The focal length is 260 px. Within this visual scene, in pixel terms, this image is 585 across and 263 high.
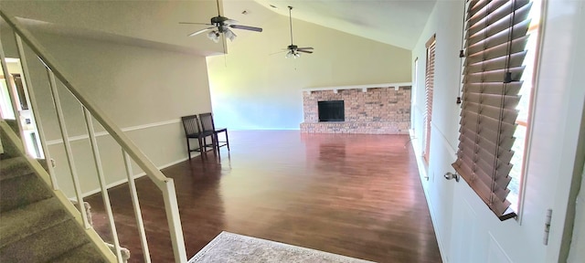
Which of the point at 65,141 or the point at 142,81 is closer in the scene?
the point at 65,141

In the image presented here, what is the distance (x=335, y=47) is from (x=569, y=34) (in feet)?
25.4

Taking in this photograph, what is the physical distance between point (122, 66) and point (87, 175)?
6.16ft

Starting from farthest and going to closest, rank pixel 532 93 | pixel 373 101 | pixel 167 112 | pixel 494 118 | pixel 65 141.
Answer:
1. pixel 373 101
2. pixel 167 112
3. pixel 65 141
4. pixel 494 118
5. pixel 532 93

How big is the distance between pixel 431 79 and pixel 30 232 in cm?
385

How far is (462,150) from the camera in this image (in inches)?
58.1

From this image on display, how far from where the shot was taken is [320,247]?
2301 mm

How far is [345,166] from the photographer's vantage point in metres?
4.57

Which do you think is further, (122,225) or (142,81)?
(142,81)

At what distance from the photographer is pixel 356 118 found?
7.95 m

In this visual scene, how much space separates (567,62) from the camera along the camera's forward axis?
61 centimetres

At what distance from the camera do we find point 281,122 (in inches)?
361

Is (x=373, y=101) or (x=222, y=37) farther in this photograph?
(x=373, y=101)

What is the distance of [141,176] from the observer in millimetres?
4590

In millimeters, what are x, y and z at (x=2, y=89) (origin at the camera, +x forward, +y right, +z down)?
(4848, -5501, -788)

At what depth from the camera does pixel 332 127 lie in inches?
319

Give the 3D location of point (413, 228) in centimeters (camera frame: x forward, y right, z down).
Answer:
(251, 119, 96)

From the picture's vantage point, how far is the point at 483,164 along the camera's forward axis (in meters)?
1.11

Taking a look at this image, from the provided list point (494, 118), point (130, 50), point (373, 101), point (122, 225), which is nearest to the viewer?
point (494, 118)

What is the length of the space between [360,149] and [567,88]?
5.28 meters

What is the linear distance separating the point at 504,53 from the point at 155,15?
471cm

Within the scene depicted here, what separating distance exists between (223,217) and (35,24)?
3.19 m

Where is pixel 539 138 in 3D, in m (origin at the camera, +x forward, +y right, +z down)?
(0.76, 0.73, 0.02)
